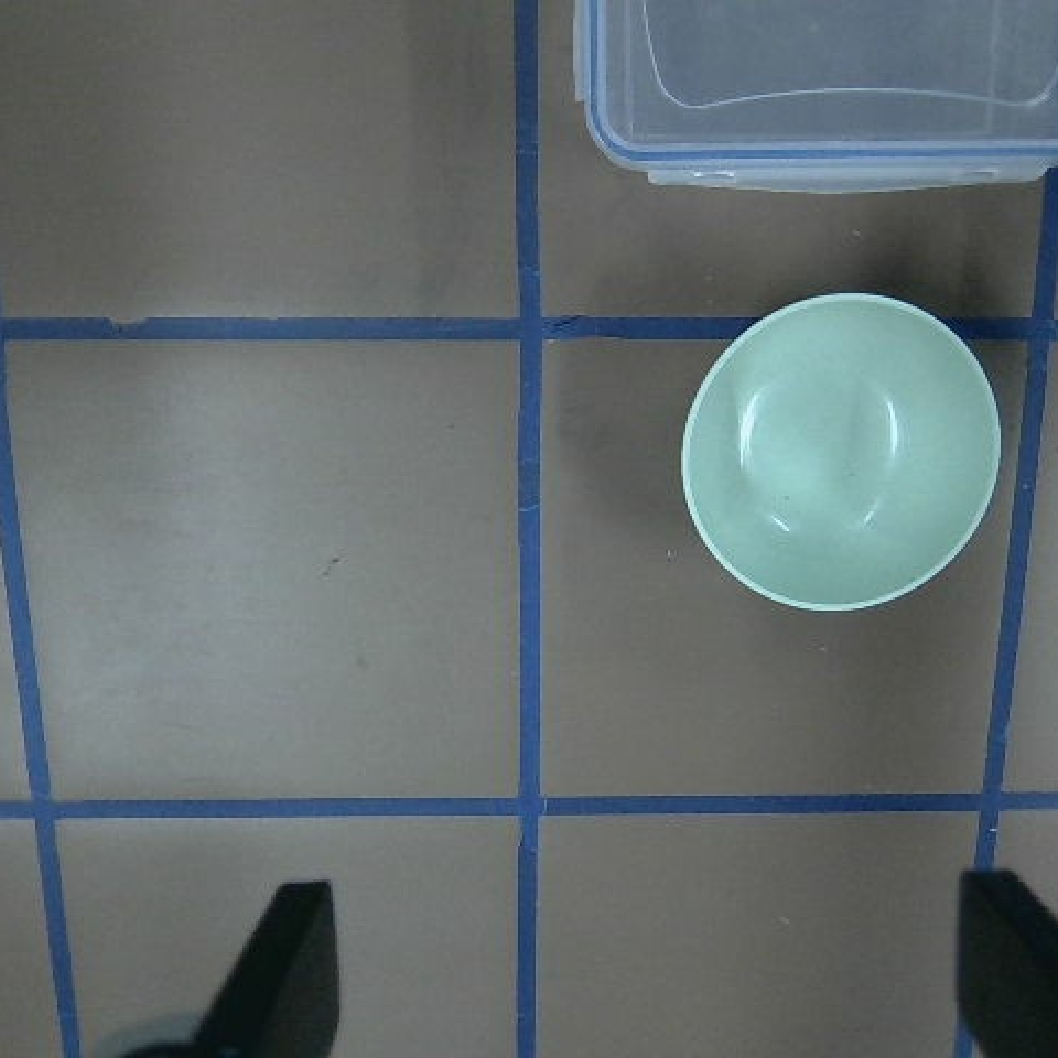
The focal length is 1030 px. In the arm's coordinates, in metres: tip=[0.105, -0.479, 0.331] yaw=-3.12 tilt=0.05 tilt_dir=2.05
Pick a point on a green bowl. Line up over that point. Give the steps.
Green bowl: pixel (840, 441)
Where the gripper would land: (576, 541)
Offset right in the picture ≈ 0.125 m
Offset up in the picture ≈ 0.046 m
Picture right, in the arm's axes = (cos(yaw), sin(yaw)) = (cos(-3.12), sin(-3.12)) = (-1.000, -0.022)
Picture up, in the arm's axes = (-sin(yaw), cos(yaw)) = (0.022, -1.000)
Move = offset right × picture right + offset up × picture up = 0.125 × (-1.000, -0.022) + 0.046 × (0.022, -1.000) = (-0.124, -0.049) m
New position = tip + move = (0.105, -0.479) + (-0.124, -0.049) = (-0.019, -0.528) m
Distance to move = √((-0.124)² + (-0.049)²) = 0.133 m
Lined up before moving (within 0.02 m)? 0.133 ≥ 0.02, so no
